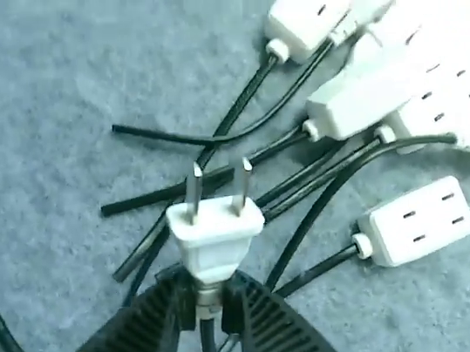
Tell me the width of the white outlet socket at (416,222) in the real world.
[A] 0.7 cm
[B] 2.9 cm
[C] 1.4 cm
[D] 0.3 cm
B
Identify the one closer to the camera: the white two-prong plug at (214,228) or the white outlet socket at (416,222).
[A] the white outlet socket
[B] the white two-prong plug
B
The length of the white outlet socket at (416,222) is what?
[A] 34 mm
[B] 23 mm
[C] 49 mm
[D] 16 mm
C
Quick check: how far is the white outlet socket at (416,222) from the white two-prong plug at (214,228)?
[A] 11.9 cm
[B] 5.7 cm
A
